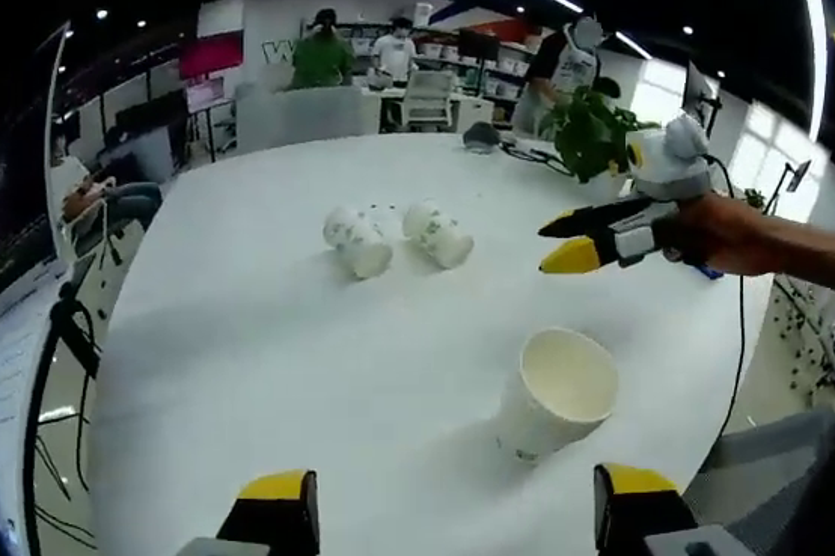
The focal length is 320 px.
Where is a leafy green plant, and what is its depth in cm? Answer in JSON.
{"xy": [590, 128], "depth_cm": 60.6}
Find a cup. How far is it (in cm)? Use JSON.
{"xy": [359, 241], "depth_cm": 35.9}
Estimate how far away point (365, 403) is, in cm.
27.5
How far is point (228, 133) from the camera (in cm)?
289.9
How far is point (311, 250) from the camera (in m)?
0.422
